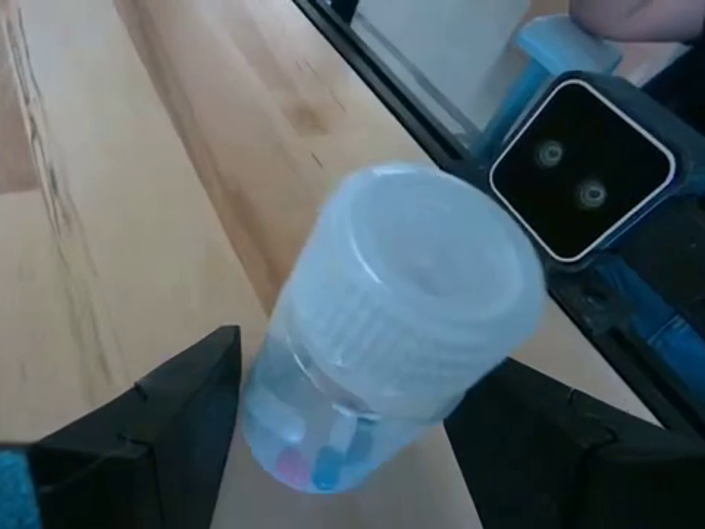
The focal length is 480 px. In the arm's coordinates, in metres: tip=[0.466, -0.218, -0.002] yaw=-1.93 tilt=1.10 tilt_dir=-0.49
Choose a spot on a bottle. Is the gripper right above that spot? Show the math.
Bottle: at (413, 294)
Going straight down, the gripper lands at: (345, 351)
Gap right in the image ≈ -0.006 m, after correcting for the viewing angle (in raw pixels, the point is right of the landing spot)
Gap up in the image ≈ -0.020 m, after correcting for the viewing angle (in raw pixels, the point is above the landing spot)
Image right, in the arm's axes = (cos(yaw), sin(yaw)) = (cos(-1.93), sin(-1.93)) = (-0.352, -0.936)
Image up, in the arm's axes = (-sin(yaw), cos(yaw)) = (0.936, -0.352)
Move = gap right × image right + gap up × image up = -0.006 × (-0.352, -0.936) + (-0.020) × (0.936, -0.352) = (-0.017, 0.013) m
New position = tip + move = (0.466, -0.218) + (-0.017, 0.013) = (0.449, -0.205) m
Length of the move = √((-0.017)² + 0.013²) = 0.021 m
Lined up (within 0.02 m)? 0.021 ≥ 0.02, so no
